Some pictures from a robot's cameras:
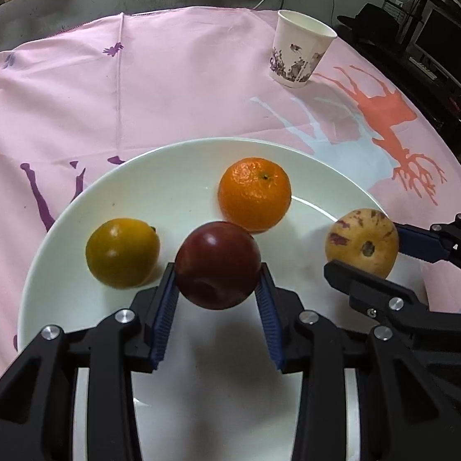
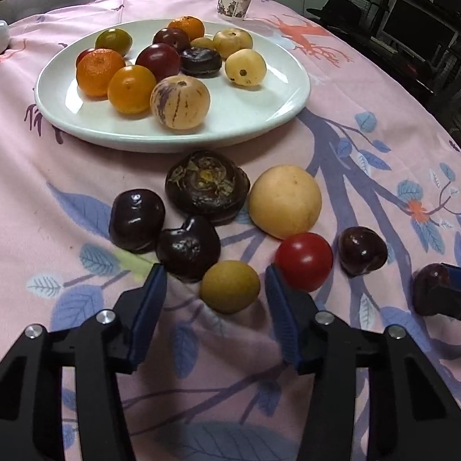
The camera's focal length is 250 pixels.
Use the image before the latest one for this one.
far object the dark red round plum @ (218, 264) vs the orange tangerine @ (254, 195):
The orange tangerine
